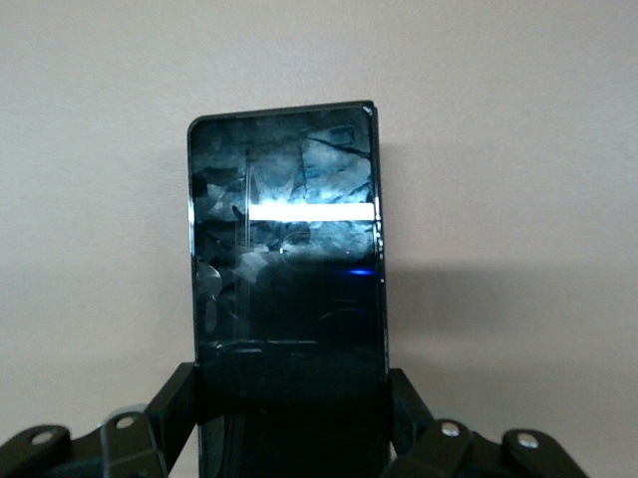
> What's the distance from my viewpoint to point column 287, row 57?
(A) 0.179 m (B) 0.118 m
A
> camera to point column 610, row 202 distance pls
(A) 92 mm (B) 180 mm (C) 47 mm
B
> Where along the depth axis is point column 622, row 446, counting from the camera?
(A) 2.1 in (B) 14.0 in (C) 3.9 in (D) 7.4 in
D
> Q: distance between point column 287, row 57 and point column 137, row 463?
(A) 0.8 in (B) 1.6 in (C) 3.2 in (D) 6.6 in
D
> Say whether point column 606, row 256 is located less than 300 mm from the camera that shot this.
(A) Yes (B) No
A
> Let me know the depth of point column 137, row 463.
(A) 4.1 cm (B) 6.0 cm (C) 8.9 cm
C
